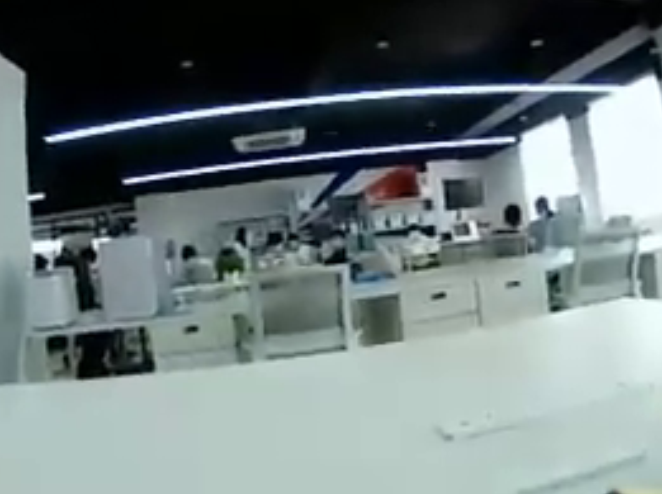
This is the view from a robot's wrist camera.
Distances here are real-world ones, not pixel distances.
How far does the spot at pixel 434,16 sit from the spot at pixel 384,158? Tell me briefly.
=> Around 1.66 metres, point to point.
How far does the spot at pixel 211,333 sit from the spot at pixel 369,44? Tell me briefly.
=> Around 3.04 metres, point to point.
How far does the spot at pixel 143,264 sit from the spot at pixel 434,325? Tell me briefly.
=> Around 1.46 metres, point to point.
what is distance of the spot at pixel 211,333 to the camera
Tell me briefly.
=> Maybe 2.46 metres.
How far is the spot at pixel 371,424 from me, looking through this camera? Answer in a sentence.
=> It's roughly 0.65 metres from the lens.
